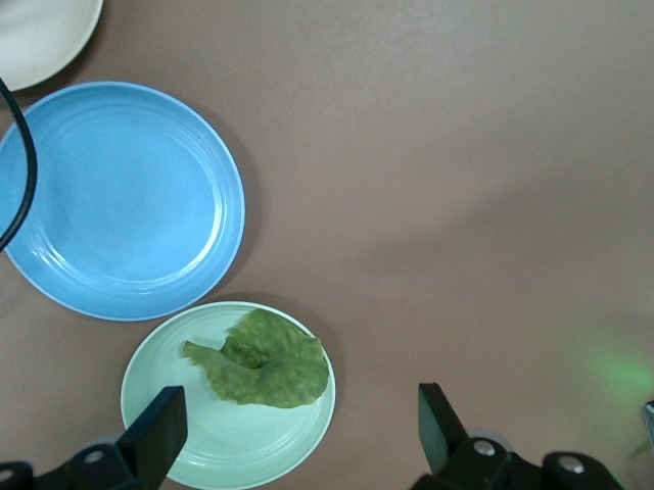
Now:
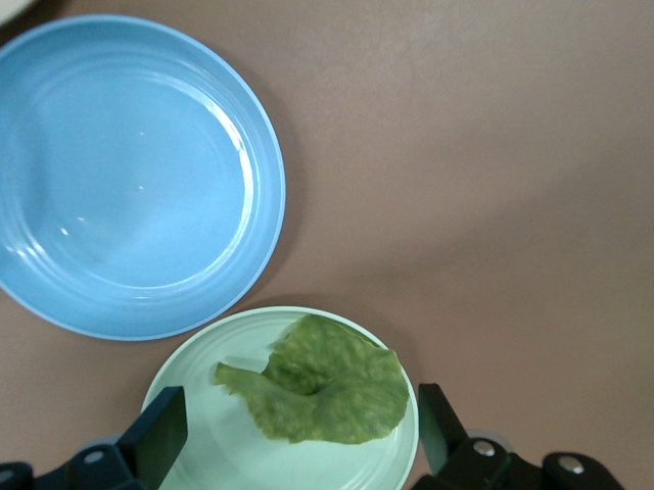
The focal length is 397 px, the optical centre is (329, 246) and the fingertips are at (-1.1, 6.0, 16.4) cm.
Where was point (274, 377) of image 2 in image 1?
[228, 354]
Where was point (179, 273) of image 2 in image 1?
[161, 271]
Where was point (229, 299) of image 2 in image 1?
[198, 293]
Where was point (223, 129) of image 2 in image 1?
[199, 165]
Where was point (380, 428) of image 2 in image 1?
[308, 397]
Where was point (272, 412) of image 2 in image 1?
[225, 380]
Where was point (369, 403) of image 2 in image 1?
[300, 378]
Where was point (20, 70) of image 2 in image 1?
[47, 115]
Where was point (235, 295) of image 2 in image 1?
[203, 290]
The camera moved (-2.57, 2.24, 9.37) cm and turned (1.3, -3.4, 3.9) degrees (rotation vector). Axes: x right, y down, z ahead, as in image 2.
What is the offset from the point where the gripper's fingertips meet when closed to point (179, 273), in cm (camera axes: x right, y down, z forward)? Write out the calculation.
Same point in image 1: (161, 271)
Lens distortion: small
Corrected for the turn = (161, 271) rotated by (-1.3, 3.4, -3.9) degrees = (190, 290)
Disparity in y = 290 - 273 = 17 px
Pixels from centre = 290 - 246 = 44 px
Depth = (focal length · move down - pixels from centre · move ahead) / disparity = (397 · 2.24 - 44 · 9.37) / 17 = (889.28 - 412.28) / 17 = 477 / 17 = 28.1 cm
Right of the camera = (x - centre x) · depth / focal length = (179 - 329) · 28.1 / 397 = -10.6 cm
Down from the camera = (y - centre y) · depth / focal length = (273 - 246) · 28.1 / 397 = 1.9 cm
From the fingertips = (right, down, depth) - fingertips = (-10.6, 1.9, 28.1) - (-1.1, 6.0, 16.4) = (-9.5, -4.1, 11.7) cm
Between the fingers? no
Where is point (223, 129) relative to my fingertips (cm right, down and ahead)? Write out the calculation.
Same point in image 1: (199, 165)
Lens distortion: small
Corrected for the turn = (199, 165) rotated by (-1.3, 3.4, -3.9) degrees = (220, 184)
Disparity in y = 184 - 129 = 55 px
Pixels from centre = 184 - 246 = -62 px
Depth = (focal length · move down - pixels from centre · move ahead) / disparity = (397 · 2.24 - (-62) · 9.37) / 55 = (889.28 - (-580.94)) / 55 = 1470.22 / 55 = 26.7 cm
Right of the camera = (x - centre x) · depth / focal length = (223 - 329) · 26.7 / 397 = -7.1 cm
Down from the camera = (y - centre y) · depth / focal length = (129 - 246) · 26.7 / 397 = -7.9 cm
From the fingertips = (right, down, depth) - fingertips = (-7.1, -7.9, 26.7) - (-1.1, 6.0, 16.4) = (-6.0, -13.9, 10.3) cm
Between the fingers? no
